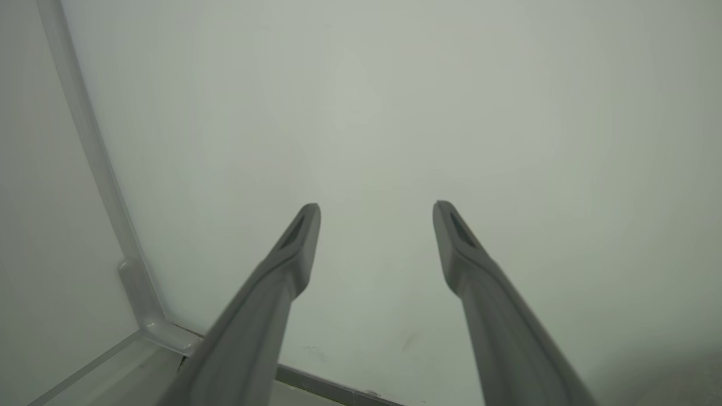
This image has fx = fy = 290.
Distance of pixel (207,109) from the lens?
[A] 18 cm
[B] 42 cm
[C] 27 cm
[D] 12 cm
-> B
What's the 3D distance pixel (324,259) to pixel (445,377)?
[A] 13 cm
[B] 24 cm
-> B
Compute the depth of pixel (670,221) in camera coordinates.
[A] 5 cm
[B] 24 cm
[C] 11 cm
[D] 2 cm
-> B
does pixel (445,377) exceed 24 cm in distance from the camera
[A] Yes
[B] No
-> A
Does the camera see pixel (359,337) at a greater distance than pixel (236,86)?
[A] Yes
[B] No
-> A
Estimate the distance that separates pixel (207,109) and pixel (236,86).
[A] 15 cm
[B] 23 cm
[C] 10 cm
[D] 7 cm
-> D
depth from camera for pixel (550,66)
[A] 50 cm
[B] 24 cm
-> B
